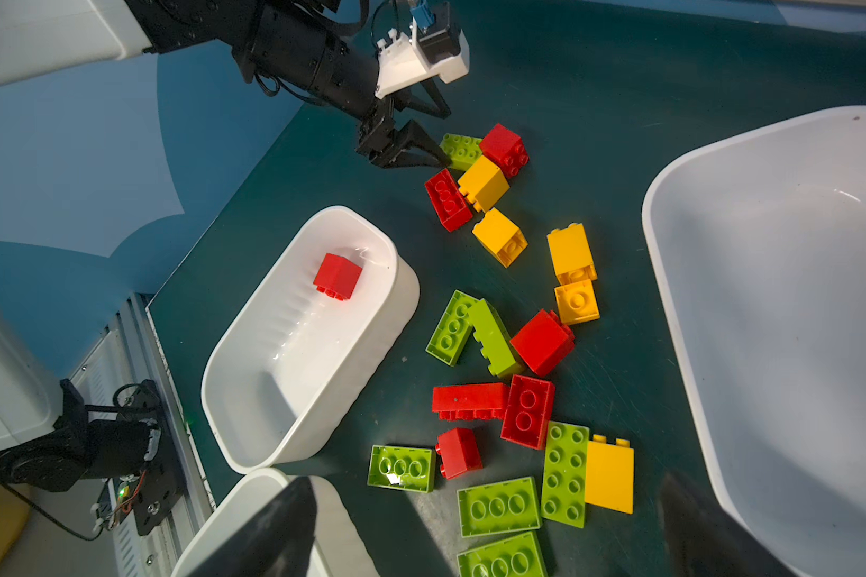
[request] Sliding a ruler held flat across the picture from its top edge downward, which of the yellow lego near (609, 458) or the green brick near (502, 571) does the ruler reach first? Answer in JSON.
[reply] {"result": "the yellow lego"}
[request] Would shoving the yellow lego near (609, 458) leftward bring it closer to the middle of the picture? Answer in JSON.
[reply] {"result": "yes"}
